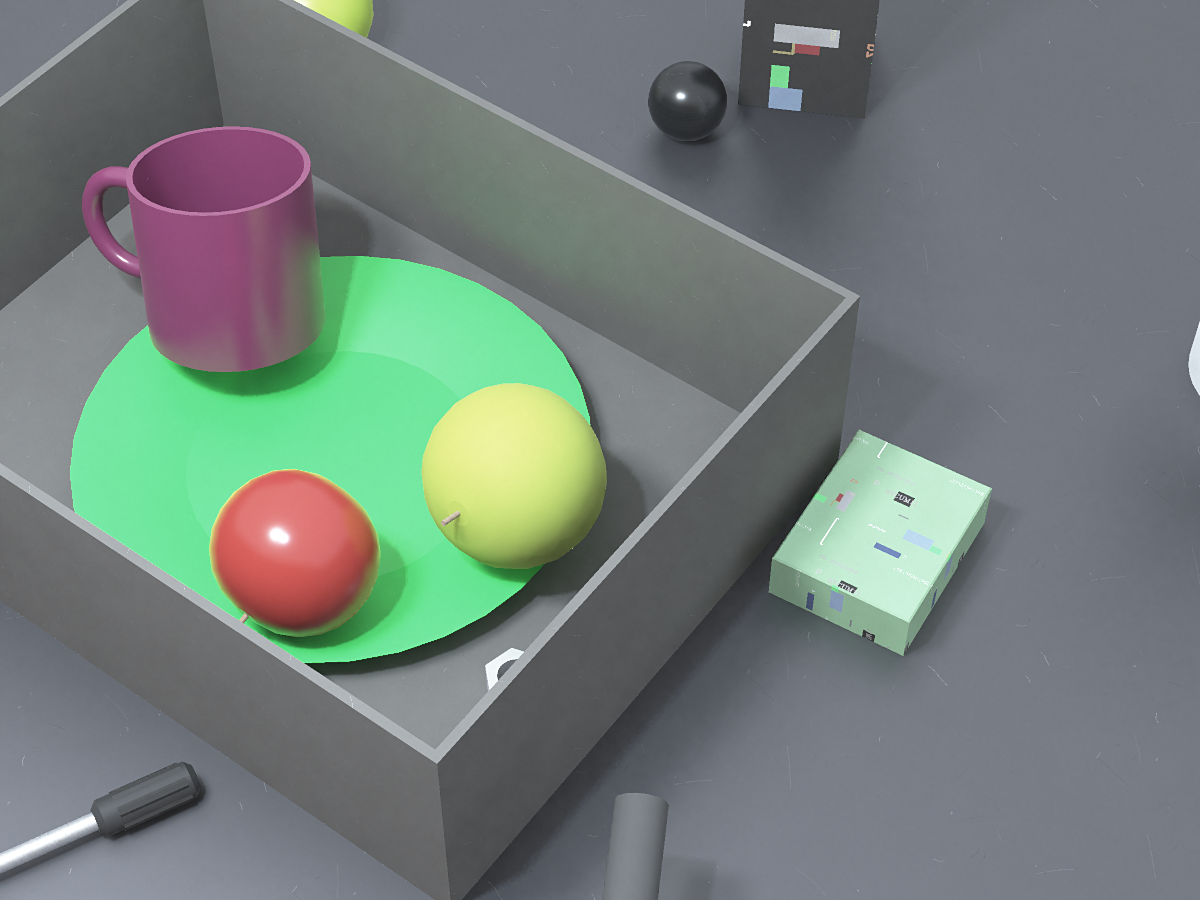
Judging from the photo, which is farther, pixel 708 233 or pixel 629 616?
pixel 708 233

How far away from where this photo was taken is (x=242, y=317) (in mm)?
1101

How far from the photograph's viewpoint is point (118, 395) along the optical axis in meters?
1.14

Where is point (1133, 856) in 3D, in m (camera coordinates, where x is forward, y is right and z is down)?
(1.006, 0.229, 0.174)

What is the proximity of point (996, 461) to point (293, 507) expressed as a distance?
1.149 ft

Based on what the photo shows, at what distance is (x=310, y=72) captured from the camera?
47.00 inches

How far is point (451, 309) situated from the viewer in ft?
3.87

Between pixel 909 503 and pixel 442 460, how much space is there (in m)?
0.22

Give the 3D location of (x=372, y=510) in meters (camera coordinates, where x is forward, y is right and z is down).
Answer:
(1.112, -0.108, 0.029)

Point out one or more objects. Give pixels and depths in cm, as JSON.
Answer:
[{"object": "mug", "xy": [225, 260], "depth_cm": 108.1}, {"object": "box", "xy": [879, 541], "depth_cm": 107.5}]

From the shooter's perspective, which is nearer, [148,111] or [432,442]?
[432,442]

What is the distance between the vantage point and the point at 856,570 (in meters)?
1.06

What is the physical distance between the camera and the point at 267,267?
3.582ft

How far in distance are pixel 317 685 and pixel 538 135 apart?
318mm

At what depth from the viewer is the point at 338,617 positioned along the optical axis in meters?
1.03

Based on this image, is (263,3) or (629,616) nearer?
(629,616)

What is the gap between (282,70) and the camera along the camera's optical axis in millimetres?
1209

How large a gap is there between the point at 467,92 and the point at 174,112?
0.20 metres
